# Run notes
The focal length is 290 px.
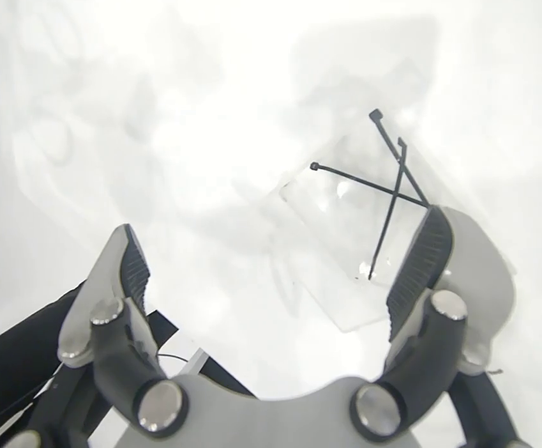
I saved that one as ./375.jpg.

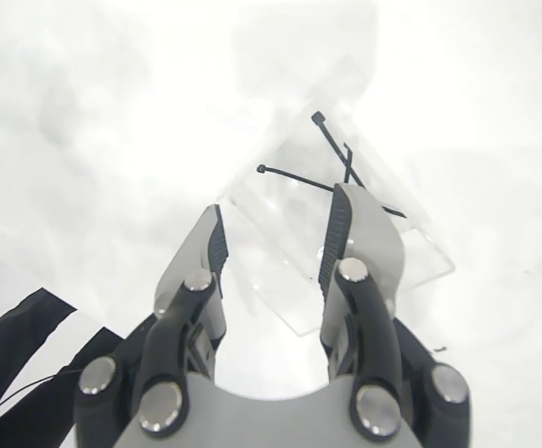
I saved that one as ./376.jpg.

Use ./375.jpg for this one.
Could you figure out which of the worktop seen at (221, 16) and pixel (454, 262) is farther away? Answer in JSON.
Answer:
{"answer": "worktop seen at (221, 16)"}
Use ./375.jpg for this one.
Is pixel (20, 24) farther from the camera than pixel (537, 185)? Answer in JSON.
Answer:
{"answer": true}
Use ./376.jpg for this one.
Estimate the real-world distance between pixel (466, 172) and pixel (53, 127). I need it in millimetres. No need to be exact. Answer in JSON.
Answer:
{"answer_mm": 258}
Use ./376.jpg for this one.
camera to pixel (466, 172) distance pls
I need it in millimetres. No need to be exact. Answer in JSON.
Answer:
{"answer_mm": 140}
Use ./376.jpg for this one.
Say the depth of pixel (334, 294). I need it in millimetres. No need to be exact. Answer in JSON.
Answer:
{"answer_mm": 86}
